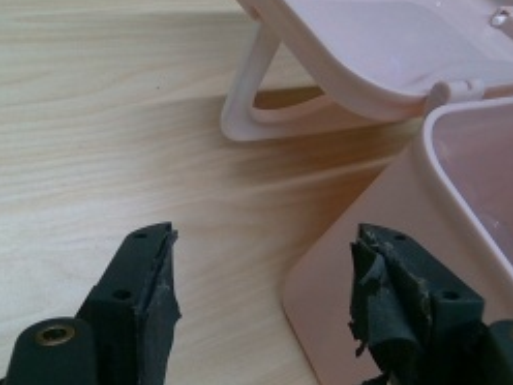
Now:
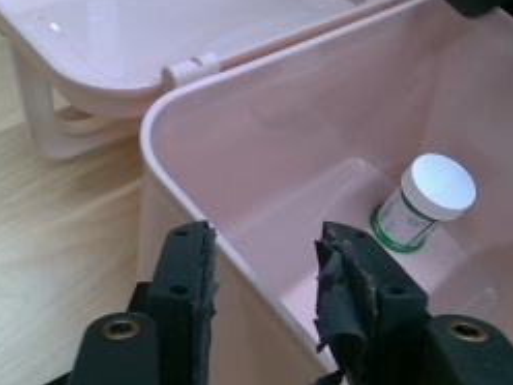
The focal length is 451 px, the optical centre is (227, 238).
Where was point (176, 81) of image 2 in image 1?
[450, 97]
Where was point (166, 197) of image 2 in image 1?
[434, 201]
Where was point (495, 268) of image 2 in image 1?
out of view
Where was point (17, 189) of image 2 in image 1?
[184, 158]
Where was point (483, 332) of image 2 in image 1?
on the gripper
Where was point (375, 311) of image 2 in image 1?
on the gripper
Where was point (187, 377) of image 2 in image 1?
on the gripper
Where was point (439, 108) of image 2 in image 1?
out of view
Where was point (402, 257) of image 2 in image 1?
out of view
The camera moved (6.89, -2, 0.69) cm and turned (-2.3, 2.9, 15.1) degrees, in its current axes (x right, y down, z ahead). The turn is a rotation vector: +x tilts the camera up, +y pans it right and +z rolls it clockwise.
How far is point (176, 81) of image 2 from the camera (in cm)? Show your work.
Same point in image 1: (450, 97)
Lens distortion: small
With the camera's turn undone = (450, 97) rotated by (2.3, -2.9, -15.1) degrees = (380, 30)
Parallax in x = 380 - 176 = 204 px
Pixels from centre = 380 - 227 = 153 px
Depth = (focal length · move right - pixels from centre · move ahead) / parallax = (451 · 6.89 - 153 · 0.69) / 204 = (3107.39 - 105.57) / 204 = 3001.82 / 204 = 14.7 cm
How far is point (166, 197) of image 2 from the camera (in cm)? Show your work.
Same point in image 1: (434, 201)
Lens distortion: small
With the camera's turn undone = (434, 201) rotated by (2.3, -2.9, -15.1) degrees = (390, 135)
Parallax in x = 390 - 166 = 224 px
Pixels from centre = 390 - 227 = 163 px
Depth = (focal length · move right - pixels from centre · move ahead) / parallax = (451 · 6.89 - 163 · 0.69) / 224 = (3107.39 - 112.47) / 224 = 2994.92 / 224 = 13.4 cm
